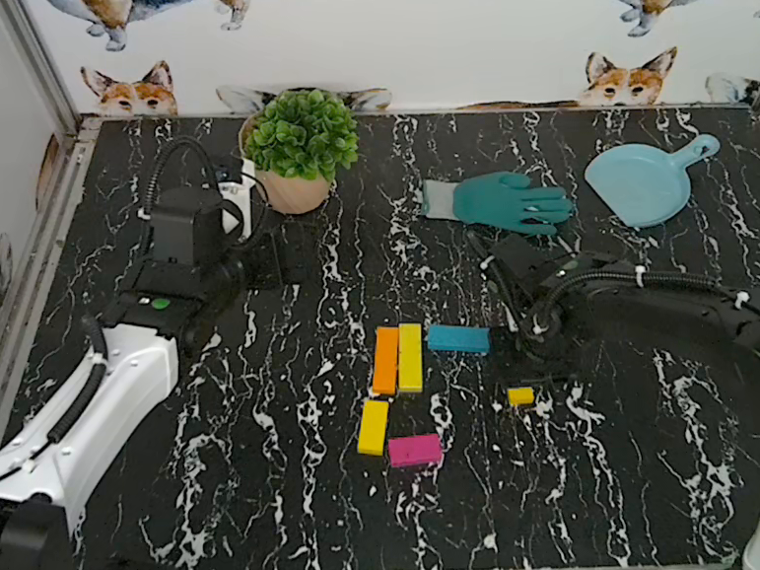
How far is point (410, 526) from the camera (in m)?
0.827
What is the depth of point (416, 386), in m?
0.923
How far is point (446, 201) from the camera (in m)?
1.116
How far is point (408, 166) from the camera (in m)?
1.172
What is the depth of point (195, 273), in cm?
65.9
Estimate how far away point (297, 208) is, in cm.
108.9
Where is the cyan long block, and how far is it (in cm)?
(473, 339), 94.6 cm
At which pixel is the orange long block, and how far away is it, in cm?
(385, 345), 96.0 cm
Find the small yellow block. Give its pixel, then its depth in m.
(375, 416), 0.900 m
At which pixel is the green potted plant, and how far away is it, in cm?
(296, 152), 97.2 cm
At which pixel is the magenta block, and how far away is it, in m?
(413, 450), 0.877 m
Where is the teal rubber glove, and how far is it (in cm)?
(517, 203), 110.2 cm
